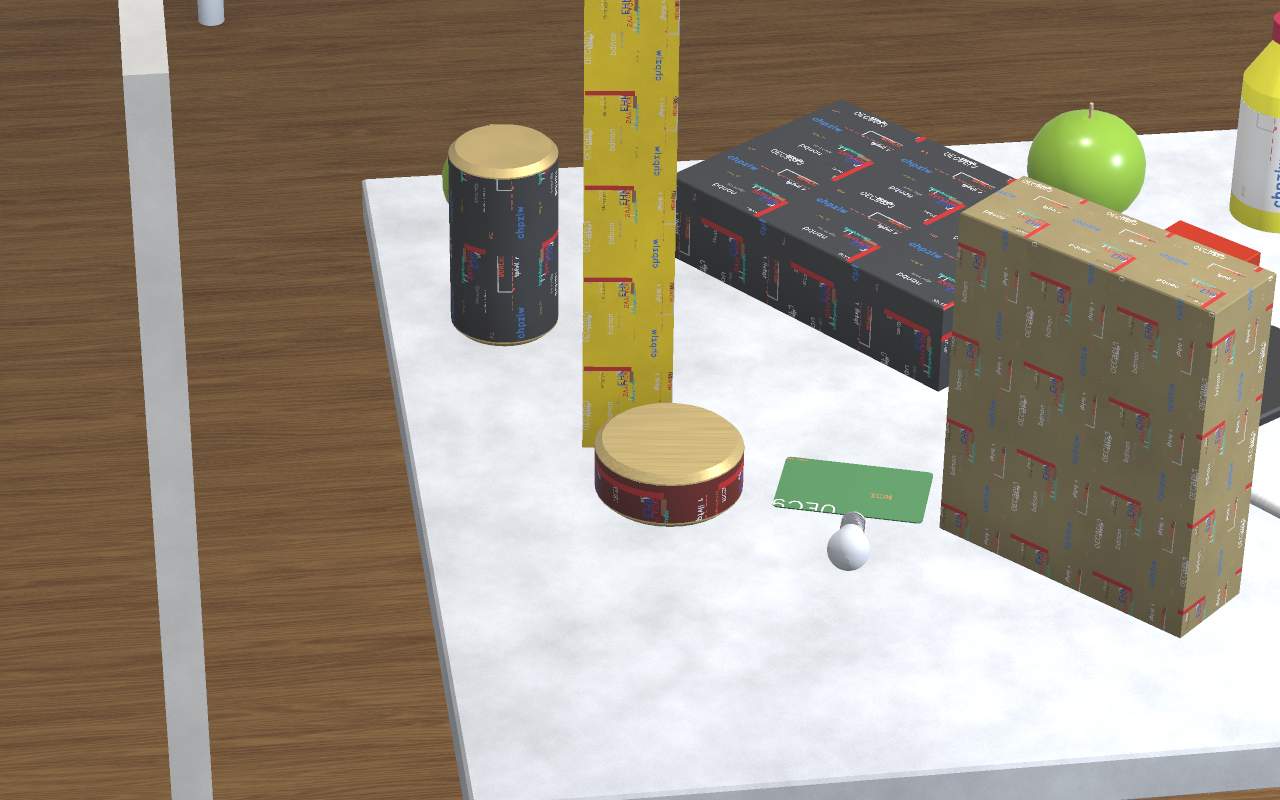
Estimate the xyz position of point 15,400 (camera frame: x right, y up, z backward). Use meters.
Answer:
(-0.567, 0.000, -3.338)

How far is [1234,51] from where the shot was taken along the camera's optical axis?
3.987m

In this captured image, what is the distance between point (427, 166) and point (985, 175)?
1.488 metres

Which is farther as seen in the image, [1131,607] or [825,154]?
[825,154]

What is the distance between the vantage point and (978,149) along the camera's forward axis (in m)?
2.471

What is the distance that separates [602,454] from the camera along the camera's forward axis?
6.808 ft

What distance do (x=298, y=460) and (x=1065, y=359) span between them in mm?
1403

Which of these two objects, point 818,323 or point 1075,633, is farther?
point 818,323

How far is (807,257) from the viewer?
88.31 inches

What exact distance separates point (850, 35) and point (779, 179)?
5.666 feet

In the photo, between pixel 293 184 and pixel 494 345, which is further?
pixel 293 184

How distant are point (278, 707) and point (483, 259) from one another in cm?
82.8

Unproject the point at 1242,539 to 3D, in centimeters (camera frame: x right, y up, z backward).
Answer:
(32.8, -7.6, -199.9)

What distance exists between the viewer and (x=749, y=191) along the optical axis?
7.525ft

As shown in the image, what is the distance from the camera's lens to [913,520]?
6.822ft

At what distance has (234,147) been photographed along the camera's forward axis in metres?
3.766

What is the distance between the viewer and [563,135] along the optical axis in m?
3.798

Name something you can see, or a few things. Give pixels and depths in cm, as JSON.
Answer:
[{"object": "box", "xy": [1104, 402], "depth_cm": 195.3}]
